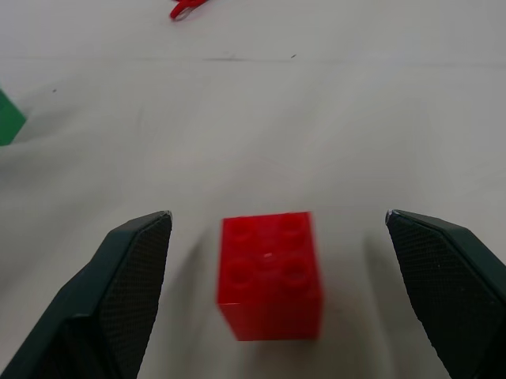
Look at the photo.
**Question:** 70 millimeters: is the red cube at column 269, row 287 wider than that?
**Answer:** no

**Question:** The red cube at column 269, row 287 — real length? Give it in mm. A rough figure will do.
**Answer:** I make the red cube at column 269, row 287 about 42 millimeters.

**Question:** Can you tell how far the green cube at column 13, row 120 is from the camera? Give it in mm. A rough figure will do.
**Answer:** Estimated at 225 millimeters.

